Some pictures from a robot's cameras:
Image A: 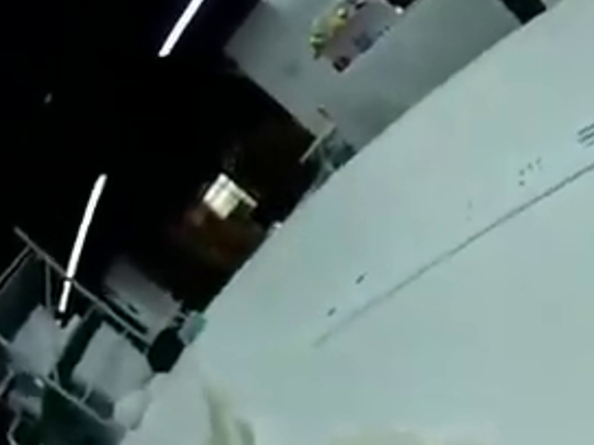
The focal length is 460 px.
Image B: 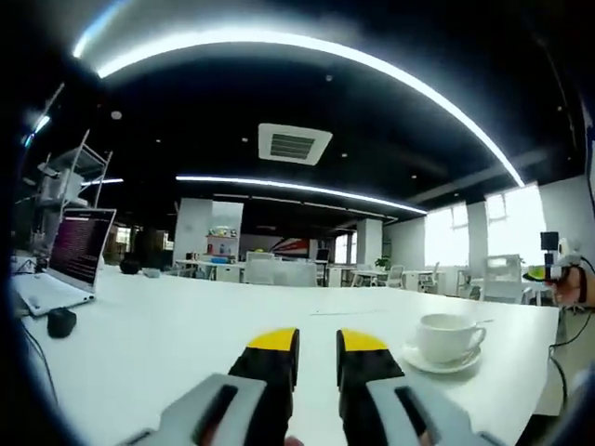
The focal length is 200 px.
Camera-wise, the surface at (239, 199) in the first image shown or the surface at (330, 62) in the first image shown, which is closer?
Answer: surface at (330, 62) in the first image shown
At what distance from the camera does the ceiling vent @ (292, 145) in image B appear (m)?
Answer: 2.48
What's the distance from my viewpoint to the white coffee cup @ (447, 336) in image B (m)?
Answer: 0.19
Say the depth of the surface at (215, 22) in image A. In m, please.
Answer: 4.79
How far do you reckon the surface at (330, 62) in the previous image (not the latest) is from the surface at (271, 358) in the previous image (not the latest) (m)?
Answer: 3.74
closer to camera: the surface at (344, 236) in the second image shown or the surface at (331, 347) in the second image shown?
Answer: surface at (331, 347) in the second image shown
